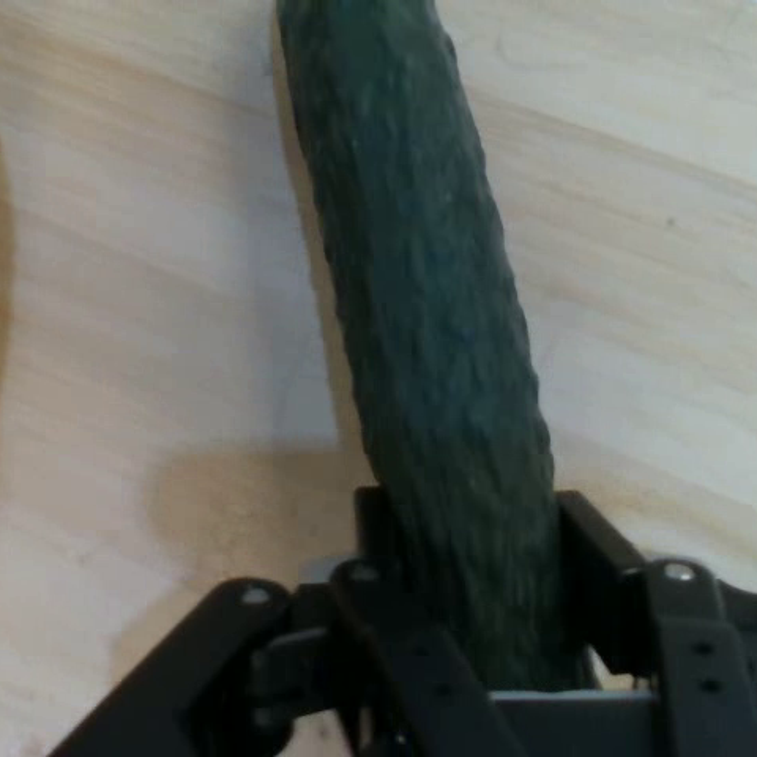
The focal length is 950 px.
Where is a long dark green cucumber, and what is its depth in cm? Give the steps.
Pixel: (436, 338)
Endpoints: (349, 359), (525, 322)
Size in pixels = √((525 - 349)² + (359 - 322)²) = 180 px
Physical size ≈ 3.2 cm
Distance from the camera = focal length · physical size / size in pixels = 950 · 3.2 / 180 = 16.9 cm
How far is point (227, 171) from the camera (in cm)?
25.7
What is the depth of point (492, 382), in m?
0.162
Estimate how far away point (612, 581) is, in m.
0.142
